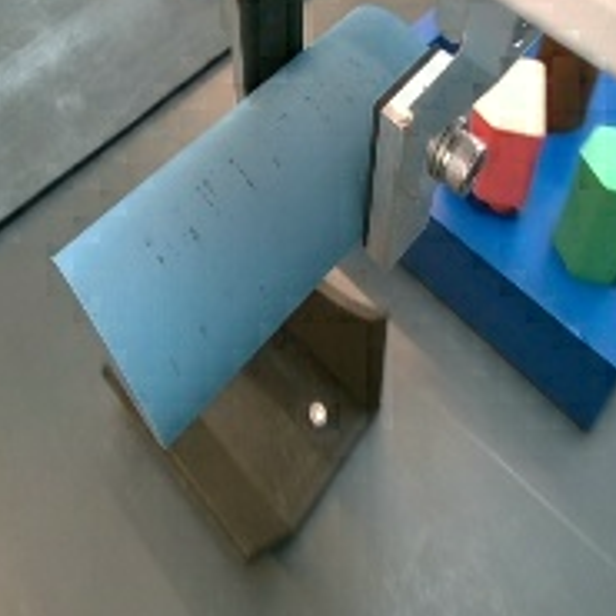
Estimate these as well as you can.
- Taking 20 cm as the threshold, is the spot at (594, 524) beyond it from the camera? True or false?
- true
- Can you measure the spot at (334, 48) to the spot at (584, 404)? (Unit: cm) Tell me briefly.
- Somewhere around 22.9 cm.
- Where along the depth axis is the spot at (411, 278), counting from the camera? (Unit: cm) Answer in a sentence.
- It's roughly 35.7 cm from the lens.
